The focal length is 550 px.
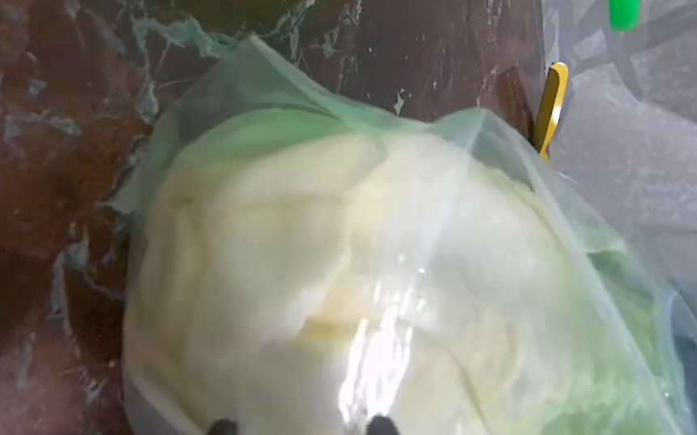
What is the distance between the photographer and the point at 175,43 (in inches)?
5.25

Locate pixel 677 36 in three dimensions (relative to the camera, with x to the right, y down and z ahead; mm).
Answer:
(352, -187, 597)

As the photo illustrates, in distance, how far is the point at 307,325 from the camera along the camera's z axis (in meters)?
0.097

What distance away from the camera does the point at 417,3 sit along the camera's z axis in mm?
275

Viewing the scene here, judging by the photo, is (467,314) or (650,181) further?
(650,181)

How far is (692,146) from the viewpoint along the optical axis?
637mm

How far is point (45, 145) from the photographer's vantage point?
10.6cm

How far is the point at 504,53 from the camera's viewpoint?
44.7 centimetres

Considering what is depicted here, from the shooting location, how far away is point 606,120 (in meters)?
0.664

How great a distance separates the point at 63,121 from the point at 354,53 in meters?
0.134

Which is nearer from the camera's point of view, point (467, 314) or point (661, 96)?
point (467, 314)

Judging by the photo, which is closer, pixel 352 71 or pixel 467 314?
pixel 467 314

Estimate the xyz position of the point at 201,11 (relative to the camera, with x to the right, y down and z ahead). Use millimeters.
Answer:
(-40, -53, 141)

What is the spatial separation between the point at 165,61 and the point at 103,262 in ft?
0.158

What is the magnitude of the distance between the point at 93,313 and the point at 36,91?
0.047 metres

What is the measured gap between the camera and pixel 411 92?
0.907ft

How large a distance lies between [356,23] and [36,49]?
141 mm

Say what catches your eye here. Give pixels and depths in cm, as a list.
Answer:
- cabbage stem (334,284): 10.0 cm
